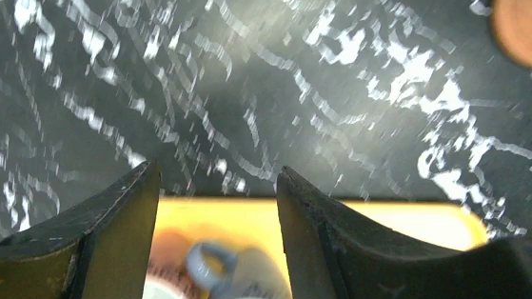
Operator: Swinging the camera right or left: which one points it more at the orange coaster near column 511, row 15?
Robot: Right
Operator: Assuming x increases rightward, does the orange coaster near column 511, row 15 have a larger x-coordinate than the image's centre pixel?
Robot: Yes
